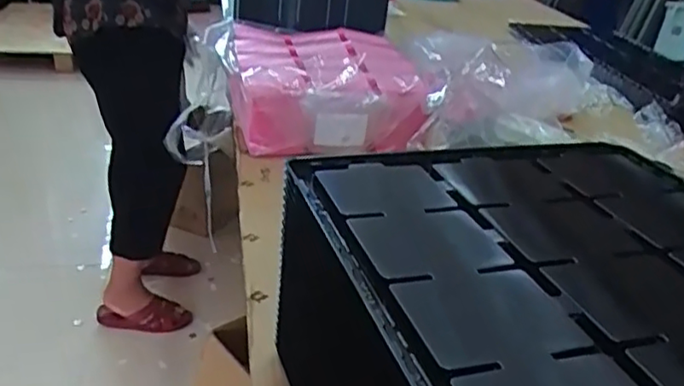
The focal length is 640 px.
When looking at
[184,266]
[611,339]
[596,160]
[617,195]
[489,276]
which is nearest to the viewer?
[611,339]

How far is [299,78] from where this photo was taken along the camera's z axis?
3.487ft

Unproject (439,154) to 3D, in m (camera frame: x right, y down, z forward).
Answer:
(0.090, -0.035, 0.590)

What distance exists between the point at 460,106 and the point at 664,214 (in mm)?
565

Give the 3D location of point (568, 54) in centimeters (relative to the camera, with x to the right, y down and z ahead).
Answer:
(54.5, -33.3, 154.9)

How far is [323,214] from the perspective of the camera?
46.8cm

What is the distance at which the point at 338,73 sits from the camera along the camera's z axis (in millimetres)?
1053

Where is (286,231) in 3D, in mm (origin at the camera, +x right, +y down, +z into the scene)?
(-49, 34, 572)

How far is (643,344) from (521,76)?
98.2 cm

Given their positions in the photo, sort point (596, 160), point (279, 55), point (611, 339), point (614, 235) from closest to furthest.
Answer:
point (611, 339), point (614, 235), point (596, 160), point (279, 55)

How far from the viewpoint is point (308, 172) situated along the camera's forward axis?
539mm

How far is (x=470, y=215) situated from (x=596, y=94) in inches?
39.50

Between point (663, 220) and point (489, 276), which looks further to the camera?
point (663, 220)

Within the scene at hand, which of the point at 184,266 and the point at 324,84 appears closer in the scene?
the point at 324,84

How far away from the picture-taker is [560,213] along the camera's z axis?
1.661 ft

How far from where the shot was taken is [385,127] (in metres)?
1.07

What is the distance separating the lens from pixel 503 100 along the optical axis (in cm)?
117.3

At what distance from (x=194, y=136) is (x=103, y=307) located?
23.08 inches

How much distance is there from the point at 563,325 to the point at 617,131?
1.08 m

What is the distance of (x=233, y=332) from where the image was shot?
121.1cm

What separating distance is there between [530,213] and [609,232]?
0.193 ft

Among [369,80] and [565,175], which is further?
[369,80]

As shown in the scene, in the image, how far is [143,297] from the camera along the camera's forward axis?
1816mm
